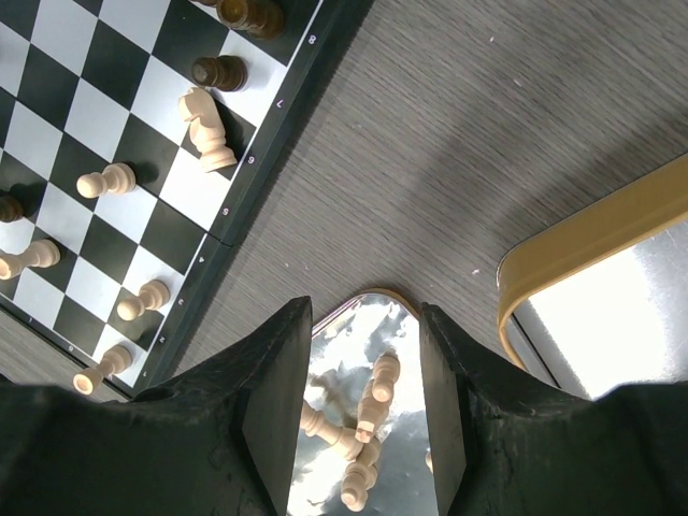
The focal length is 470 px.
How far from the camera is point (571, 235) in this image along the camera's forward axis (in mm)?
190

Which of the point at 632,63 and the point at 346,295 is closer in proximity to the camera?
the point at 632,63

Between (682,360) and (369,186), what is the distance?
177 mm

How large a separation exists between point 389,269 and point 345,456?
113 mm

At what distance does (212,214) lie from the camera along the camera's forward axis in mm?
249

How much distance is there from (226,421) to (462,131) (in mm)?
185

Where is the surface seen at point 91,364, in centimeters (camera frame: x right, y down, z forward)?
(-16.4, 7.0, 31.1)

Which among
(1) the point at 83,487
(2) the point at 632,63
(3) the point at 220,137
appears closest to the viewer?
(1) the point at 83,487

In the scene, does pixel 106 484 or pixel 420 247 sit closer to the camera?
pixel 106 484

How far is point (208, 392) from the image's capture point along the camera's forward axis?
77 mm

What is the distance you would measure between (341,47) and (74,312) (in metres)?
0.229

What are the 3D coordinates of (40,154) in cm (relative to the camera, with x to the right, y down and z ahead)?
(-16.9, -5.8, 26.8)

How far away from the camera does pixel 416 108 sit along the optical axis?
21.7 cm

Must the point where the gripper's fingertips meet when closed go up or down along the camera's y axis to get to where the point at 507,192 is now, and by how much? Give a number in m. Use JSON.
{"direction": "up", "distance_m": 0.048}

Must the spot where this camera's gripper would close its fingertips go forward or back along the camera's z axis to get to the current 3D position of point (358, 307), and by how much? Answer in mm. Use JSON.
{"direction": "forward", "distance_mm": 107}

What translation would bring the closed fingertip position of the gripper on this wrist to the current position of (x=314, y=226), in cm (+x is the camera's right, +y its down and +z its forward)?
(-2.1, -3.4, 10.2)

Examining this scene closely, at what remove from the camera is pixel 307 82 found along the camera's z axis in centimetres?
21.4

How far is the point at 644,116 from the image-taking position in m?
0.191

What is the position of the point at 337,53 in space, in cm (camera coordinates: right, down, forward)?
(-0.3, -9.6, 21.7)

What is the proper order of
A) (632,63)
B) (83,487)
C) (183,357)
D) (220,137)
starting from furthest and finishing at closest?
1. (183,357)
2. (220,137)
3. (632,63)
4. (83,487)

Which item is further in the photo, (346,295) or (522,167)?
(346,295)

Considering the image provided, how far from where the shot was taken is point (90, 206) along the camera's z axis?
26.9 centimetres

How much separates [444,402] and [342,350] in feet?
0.591

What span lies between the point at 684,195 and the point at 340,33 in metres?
0.155

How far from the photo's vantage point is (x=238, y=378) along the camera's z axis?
85 mm

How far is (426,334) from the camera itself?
0.388 feet

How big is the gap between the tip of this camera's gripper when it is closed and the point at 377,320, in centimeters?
10.9
